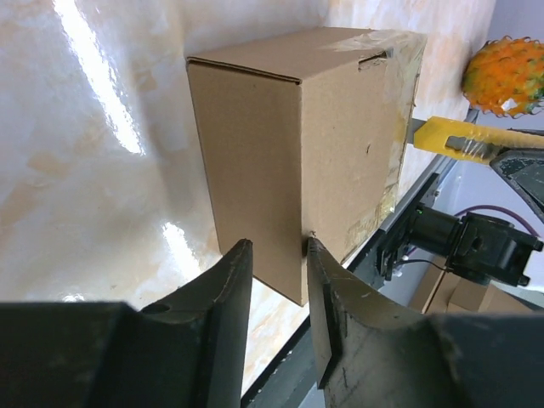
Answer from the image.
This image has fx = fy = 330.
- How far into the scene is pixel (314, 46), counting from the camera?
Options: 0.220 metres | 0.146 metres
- 0.146 metres
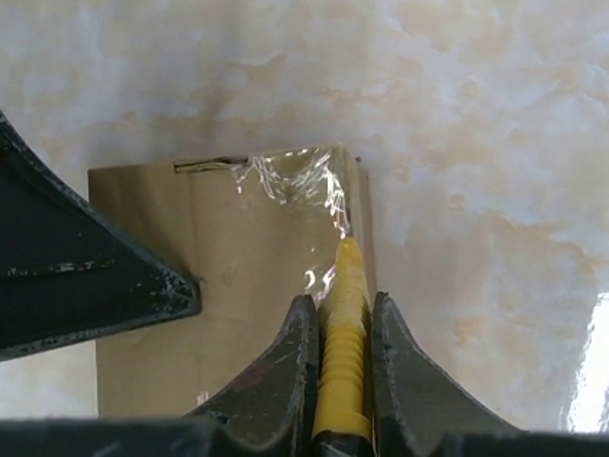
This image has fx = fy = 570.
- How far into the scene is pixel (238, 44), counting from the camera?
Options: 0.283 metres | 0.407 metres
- 0.283 metres
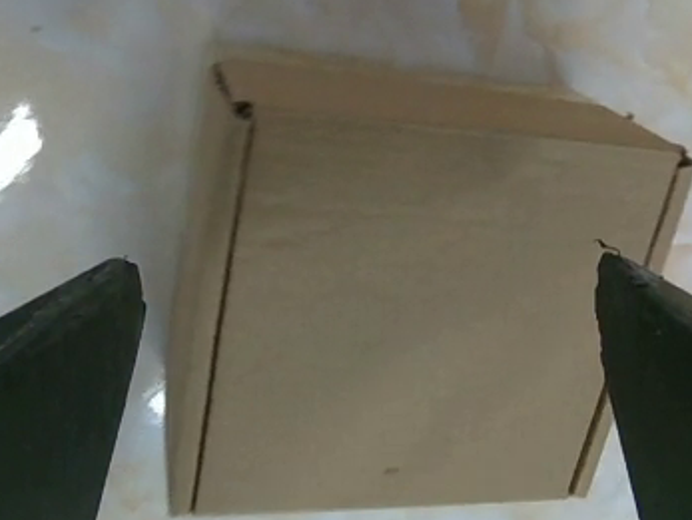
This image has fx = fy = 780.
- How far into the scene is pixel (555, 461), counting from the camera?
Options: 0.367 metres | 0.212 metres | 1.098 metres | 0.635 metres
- 0.212 metres
